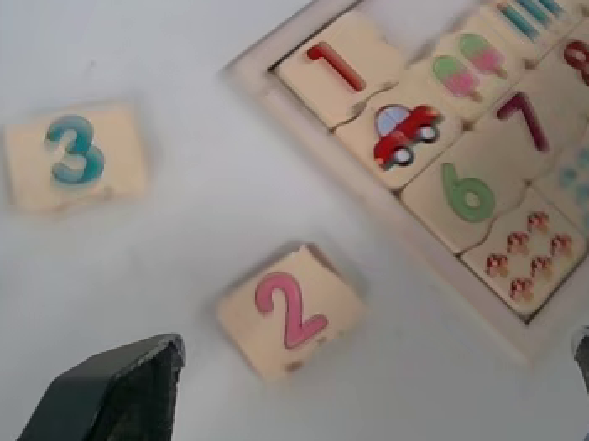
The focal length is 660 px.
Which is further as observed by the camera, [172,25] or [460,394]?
[172,25]

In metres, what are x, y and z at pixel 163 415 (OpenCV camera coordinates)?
(-0.019, 0.028, 0.095)

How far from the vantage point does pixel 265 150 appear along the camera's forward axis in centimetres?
20.2

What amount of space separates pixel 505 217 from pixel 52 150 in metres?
0.135

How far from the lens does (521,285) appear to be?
19.9 centimetres

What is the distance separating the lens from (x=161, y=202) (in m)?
0.191

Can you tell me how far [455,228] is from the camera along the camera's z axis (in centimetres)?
20.0

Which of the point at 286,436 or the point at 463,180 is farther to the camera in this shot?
the point at 463,180

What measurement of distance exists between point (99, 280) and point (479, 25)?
0.488ft

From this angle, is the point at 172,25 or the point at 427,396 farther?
the point at 172,25

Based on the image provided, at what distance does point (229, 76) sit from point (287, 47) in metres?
0.021

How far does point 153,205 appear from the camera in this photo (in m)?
0.190

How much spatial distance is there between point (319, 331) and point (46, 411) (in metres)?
0.120

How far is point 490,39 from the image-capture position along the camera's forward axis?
0.744 ft

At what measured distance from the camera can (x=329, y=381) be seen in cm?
18.2

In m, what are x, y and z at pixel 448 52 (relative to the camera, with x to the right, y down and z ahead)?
(0.051, -0.055, 0.222)

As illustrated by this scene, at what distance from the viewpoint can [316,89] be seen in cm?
20.7

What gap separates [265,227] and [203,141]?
32mm

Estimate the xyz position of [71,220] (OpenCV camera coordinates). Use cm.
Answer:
(-6.1, 0.0, 18.5)

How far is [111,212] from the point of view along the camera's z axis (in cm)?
18.8
